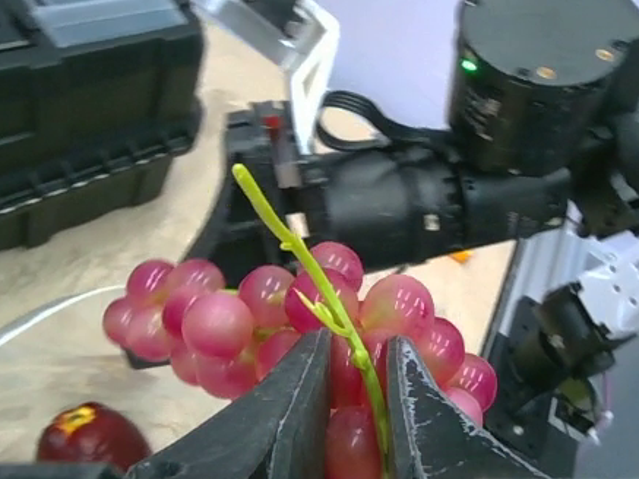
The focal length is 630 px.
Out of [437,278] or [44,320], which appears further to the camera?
[437,278]

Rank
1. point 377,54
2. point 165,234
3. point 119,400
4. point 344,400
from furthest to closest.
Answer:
point 377,54, point 165,234, point 119,400, point 344,400

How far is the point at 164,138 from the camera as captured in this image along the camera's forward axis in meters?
0.549

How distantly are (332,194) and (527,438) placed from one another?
483 millimetres

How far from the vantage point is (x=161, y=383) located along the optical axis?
1.789 feet

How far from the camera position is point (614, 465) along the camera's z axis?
65.0 centimetres

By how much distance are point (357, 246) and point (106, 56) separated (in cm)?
29.4

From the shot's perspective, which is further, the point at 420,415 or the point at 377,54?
the point at 377,54

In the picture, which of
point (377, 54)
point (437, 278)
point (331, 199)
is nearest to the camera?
point (331, 199)

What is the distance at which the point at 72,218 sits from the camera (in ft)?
1.921

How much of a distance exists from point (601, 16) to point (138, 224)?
0.508 m

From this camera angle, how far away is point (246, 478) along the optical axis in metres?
0.070

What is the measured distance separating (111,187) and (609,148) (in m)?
0.444

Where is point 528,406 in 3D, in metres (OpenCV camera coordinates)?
(0.223, 0.178, 0.648)

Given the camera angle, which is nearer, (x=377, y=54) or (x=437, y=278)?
(x=437, y=278)

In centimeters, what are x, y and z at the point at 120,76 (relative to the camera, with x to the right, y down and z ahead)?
(-14.5, -12.0, 48.3)

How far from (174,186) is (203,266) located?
49.6cm

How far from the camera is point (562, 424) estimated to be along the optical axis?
655 millimetres

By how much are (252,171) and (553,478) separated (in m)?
0.528

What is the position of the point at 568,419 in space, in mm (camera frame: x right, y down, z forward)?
(272, 197, 660)

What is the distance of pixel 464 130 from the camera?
0.776 feet

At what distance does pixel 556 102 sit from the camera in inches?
7.97

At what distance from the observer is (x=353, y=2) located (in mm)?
820
